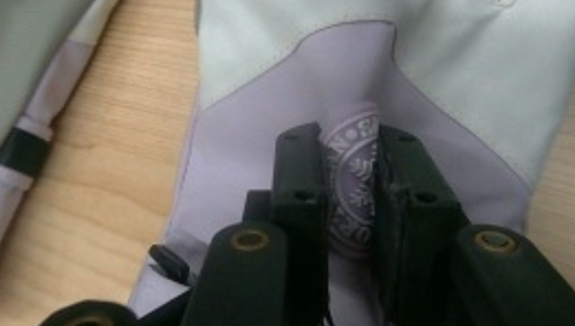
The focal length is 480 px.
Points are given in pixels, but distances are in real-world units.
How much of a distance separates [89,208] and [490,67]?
155 millimetres

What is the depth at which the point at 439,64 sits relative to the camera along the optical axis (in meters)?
0.121

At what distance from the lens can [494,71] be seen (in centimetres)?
12.2

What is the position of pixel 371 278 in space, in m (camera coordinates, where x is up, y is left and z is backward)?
(-0.022, -0.016, -0.091)

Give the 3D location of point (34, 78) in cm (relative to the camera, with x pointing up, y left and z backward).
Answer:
(3.3, 9.8, -18.6)

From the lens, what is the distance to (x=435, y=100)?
12.1cm

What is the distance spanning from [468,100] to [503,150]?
16mm

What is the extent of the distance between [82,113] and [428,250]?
0.175 metres

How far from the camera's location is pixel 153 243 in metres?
0.183

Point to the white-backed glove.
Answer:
(382,14)

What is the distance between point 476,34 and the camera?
0.121 meters

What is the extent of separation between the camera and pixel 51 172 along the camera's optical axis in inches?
7.91

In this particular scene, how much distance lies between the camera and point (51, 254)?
0.190 metres

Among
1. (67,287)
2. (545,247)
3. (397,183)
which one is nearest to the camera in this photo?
(397,183)

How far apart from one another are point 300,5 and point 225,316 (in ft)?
0.250

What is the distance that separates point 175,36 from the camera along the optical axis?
209 millimetres

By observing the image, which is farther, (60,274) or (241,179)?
(60,274)

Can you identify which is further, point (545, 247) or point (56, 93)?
point (56, 93)
